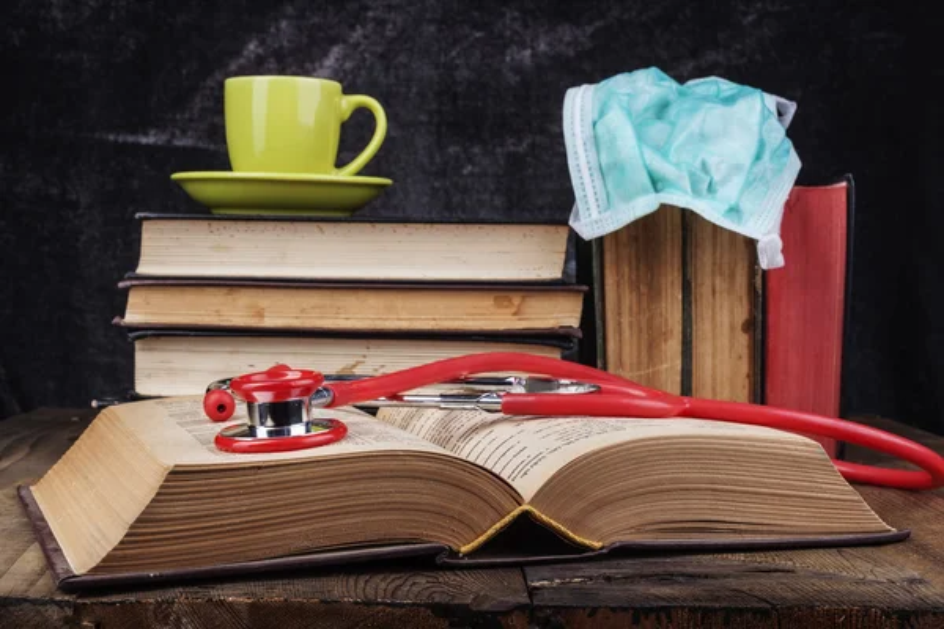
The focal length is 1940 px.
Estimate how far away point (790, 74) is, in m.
1.35
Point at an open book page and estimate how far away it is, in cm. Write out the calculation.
Pixel: (551, 439)
Endpoints: (378, 417), (812, 442)
Apparent size = √((812 − 378)² + (442 − 417)²) = 435 px
True size ≈ 19.3 cm
Distance from the camera = focal length × true size / apparent size = 1940 × 19.3 / 435 = 86.1 cm
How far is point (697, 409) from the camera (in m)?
0.91
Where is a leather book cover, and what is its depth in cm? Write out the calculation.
Pixel: (414, 555)
Endpoints: (49, 562), (905, 537)
Apparent size = √((905 − 49)² + (562 − 537)²) = 856 px
True size ≈ 35.0 cm
Distance from the camera = focal length × true size / apparent size = 1940 × 35.0 / 856 = 79.3 cm
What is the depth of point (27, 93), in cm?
136.2
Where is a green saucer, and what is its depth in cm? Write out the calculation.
Pixel: (280, 192)
Endpoints: (170, 176), (383, 191)
Apparent size = √((383 − 170)² + (191 − 176)²) = 214 px
True size ≈ 11.5 cm
Distance from the camera = focal length × true size / apparent size = 1940 × 11.5 / 214 = 104.3 cm
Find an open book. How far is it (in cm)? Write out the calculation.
Pixel: (424, 491)
Endpoints: (27, 497), (902, 535)
Apparent size = √((902 − 27)² + (535 − 497)²) = 876 px
True size ≈ 36.4 cm
Distance from the camera = focal length × true size / apparent size = 1940 × 36.4 / 876 = 80.6 cm
